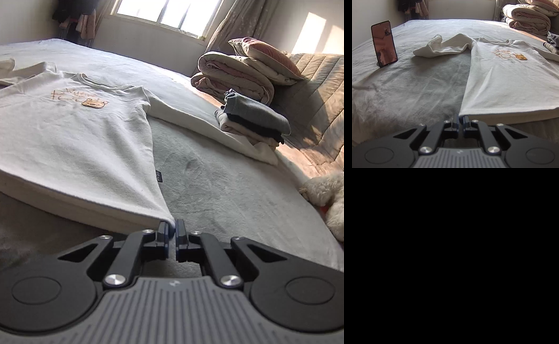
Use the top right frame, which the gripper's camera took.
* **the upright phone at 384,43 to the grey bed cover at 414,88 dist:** 24.5 centimeters
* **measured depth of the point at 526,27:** 93.8 centimeters
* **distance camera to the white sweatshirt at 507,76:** 26.0 centimeters
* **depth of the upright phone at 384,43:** 33.7 centimeters
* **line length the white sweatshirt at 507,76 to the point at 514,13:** 107.0 centimeters
